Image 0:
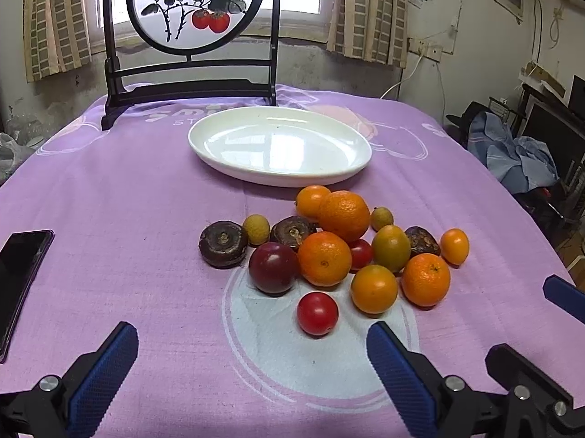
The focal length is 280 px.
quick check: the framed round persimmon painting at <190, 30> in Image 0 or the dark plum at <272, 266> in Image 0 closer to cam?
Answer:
dark plum
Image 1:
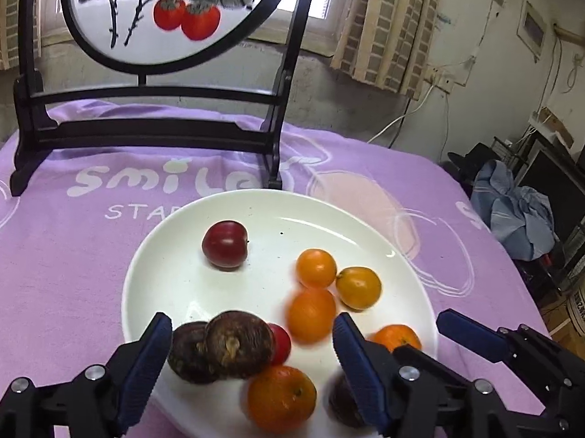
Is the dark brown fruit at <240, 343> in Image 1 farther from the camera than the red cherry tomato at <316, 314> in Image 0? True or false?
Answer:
false
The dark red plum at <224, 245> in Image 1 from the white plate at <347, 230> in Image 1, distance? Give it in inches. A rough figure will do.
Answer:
5
